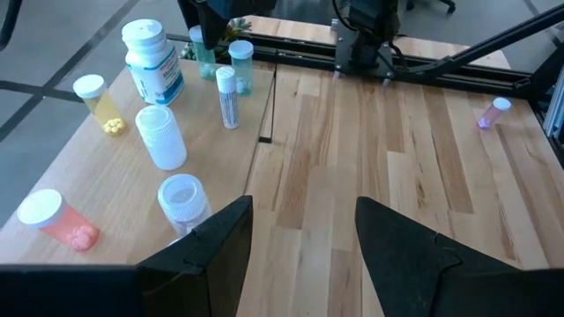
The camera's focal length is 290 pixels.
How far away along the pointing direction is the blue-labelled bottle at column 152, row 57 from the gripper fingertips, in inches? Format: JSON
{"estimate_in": 8.5}
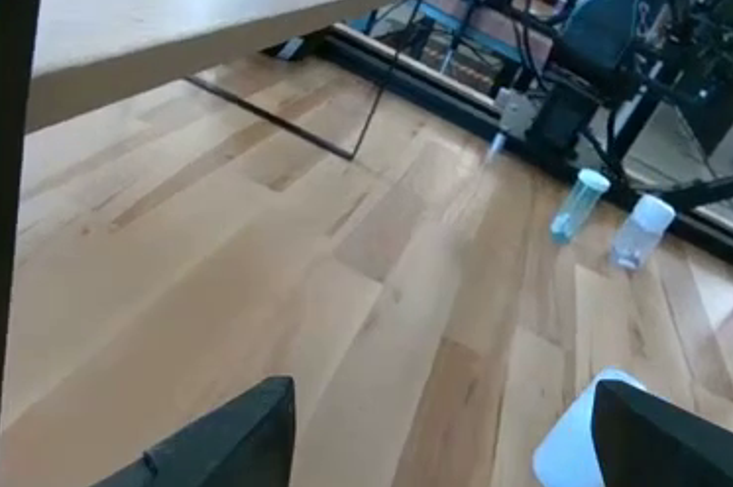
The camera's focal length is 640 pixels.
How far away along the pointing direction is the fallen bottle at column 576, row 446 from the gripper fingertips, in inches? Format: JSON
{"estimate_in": 6.1}
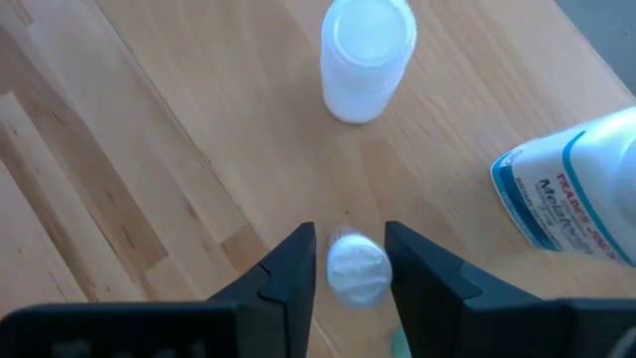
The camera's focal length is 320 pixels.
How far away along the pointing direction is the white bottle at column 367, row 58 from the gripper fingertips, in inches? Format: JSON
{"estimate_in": 0.7}
